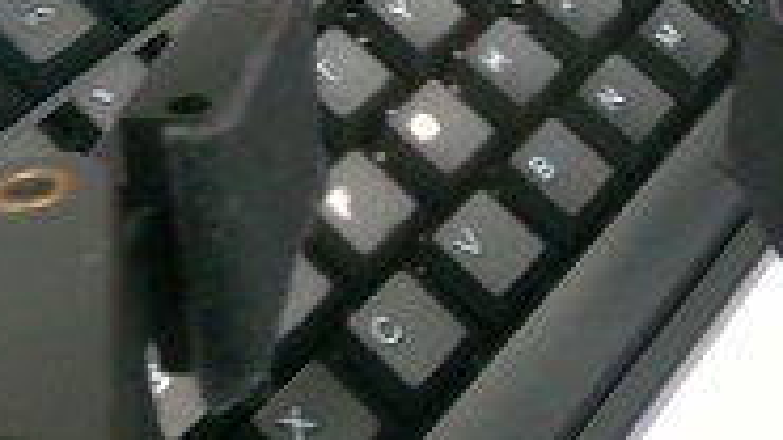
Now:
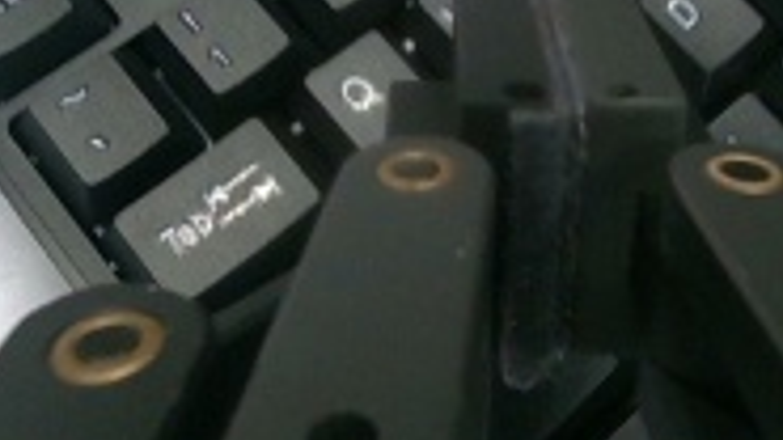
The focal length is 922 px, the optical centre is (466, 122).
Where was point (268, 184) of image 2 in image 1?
out of view
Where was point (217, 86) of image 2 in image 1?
out of view
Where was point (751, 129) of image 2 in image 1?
[306, 392]
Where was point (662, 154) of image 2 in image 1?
on the gripper
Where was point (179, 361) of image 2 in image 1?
on the gripper
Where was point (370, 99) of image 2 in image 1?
out of view
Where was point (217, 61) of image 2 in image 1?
out of view
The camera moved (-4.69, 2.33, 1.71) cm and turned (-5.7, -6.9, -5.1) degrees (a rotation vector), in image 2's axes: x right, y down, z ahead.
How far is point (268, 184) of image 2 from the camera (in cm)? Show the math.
Match in image 1: out of view, so can't triangulate
Depth by eye ≈ 11.2 cm
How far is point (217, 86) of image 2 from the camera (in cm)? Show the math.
Match in image 1: out of view, so can't triangulate
Depth by eye ≈ 11.6 cm
